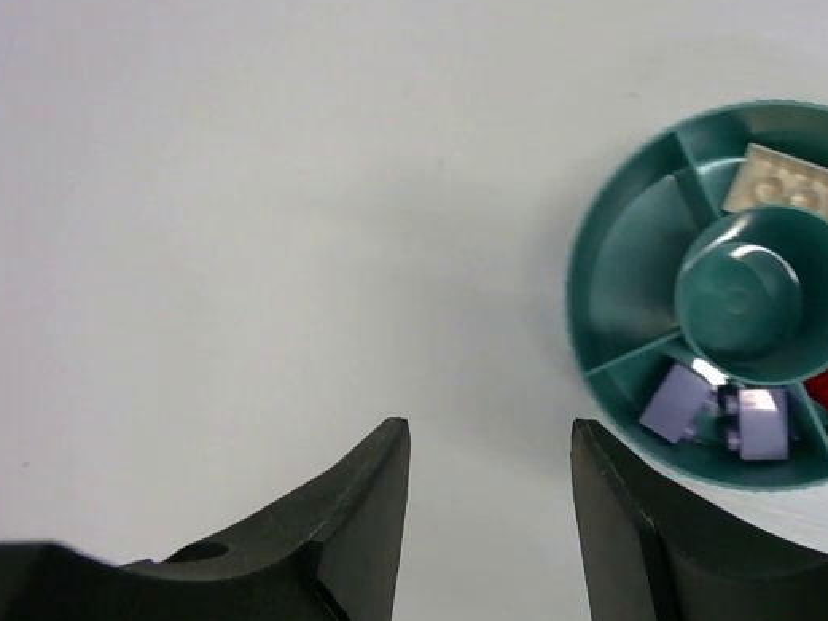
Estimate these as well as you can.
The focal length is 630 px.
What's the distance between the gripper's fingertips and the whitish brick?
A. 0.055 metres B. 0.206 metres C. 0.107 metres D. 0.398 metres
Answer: B.
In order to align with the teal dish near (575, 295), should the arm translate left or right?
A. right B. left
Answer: A.
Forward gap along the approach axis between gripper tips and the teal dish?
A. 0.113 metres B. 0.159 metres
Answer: A.
